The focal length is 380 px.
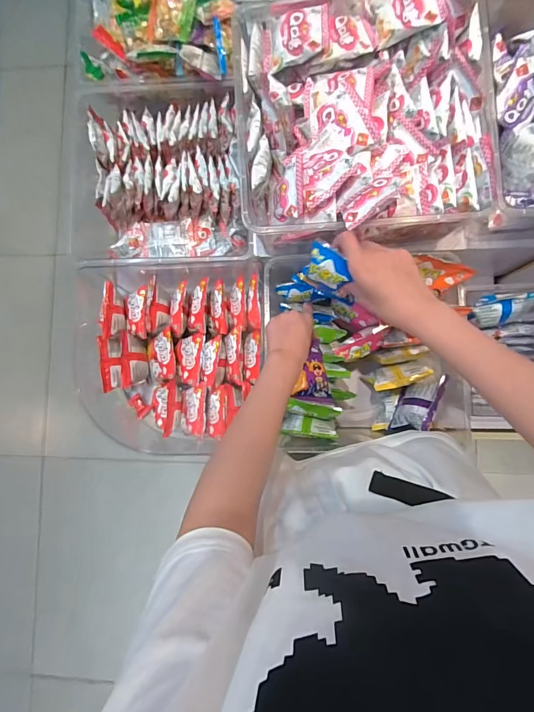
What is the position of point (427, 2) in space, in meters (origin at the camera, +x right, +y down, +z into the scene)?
(0.187, -0.412, 0.447)

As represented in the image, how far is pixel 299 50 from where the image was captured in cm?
46.2

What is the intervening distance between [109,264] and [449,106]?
0.536m

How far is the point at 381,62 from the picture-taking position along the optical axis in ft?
1.576

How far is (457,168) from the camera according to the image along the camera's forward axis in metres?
0.462

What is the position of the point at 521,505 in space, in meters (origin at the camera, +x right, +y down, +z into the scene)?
(0.185, 0.109, 0.278)

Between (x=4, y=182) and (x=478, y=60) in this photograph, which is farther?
(x=4, y=182)

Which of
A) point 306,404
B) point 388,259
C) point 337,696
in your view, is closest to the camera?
point 337,696

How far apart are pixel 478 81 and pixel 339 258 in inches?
9.68

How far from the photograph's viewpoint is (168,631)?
235 millimetres

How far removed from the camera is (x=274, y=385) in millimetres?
474

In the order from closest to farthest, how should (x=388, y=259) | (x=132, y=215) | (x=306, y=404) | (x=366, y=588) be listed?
(x=366, y=588) → (x=388, y=259) → (x=306, y=404) → (x=132, y=215)

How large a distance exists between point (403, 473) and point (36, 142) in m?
1.951

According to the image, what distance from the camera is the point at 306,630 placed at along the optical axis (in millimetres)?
208

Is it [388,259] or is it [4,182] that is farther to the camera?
[4,182]

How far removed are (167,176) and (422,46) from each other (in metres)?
0.409

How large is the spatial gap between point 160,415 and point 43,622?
159.7 cm

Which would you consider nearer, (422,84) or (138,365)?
(422,84)

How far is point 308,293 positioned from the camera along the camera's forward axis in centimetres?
64.5

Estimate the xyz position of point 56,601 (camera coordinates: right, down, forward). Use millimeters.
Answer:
(-900, 1048, 1638)

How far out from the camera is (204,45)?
25.62 inches

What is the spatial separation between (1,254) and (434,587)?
6.589 feet

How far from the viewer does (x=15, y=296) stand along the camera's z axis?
171.8 cm
